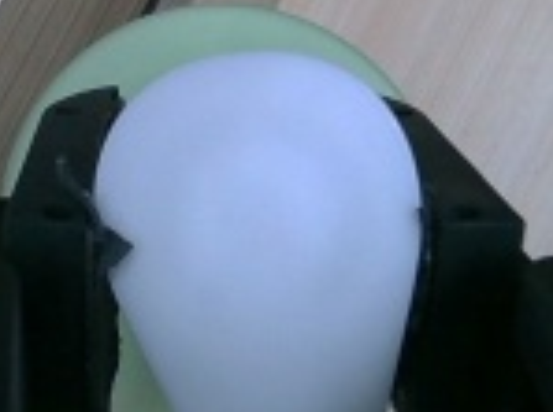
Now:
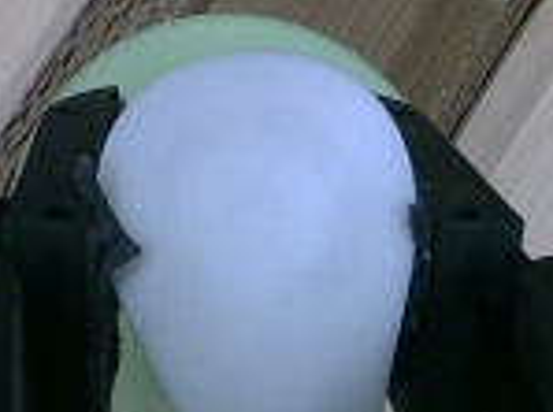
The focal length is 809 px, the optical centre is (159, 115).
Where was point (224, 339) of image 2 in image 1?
moved
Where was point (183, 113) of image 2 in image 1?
moved
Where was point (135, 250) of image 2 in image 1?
moved
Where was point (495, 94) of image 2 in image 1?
out of view
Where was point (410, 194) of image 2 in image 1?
on the gripper
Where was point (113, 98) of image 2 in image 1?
on the gripper
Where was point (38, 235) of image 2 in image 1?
on the gripper
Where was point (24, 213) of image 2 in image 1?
on the gripper
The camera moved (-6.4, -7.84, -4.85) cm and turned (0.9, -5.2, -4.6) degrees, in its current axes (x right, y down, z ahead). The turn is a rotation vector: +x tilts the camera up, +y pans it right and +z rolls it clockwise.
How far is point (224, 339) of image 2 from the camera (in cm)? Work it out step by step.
Match in image 1: it moved, so can't triangulate
Depth ≈ 8.0 cm
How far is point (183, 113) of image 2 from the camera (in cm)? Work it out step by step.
Match in image 1: it moved, so can't triangulate
Depth ≈ 9.0 cm
